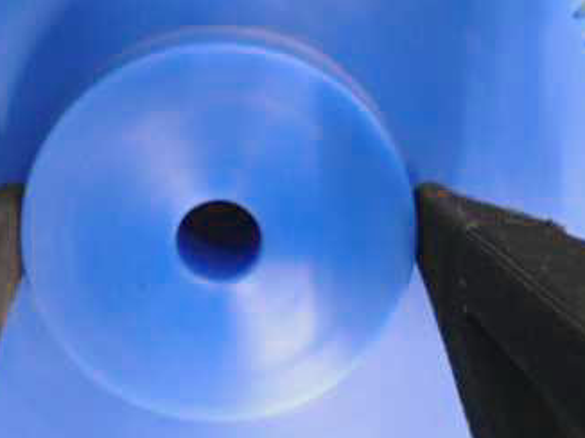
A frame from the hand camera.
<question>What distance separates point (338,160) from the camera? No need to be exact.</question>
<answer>15 centimeters or so.</answer>
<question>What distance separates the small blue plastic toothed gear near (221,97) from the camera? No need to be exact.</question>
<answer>15 centimeters or so.</answer>
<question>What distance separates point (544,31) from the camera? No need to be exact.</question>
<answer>16 centimeters or so.</answer>
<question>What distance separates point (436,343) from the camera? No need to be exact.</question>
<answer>17 centimeters or so.</answer>
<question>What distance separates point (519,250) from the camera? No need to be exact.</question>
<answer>13 centimeters or so.</answer>
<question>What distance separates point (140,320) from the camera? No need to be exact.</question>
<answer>16 centimeters or so.</answer>
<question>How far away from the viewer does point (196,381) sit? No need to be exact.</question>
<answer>It's roughly 16 centimeters from the lens.</answer>
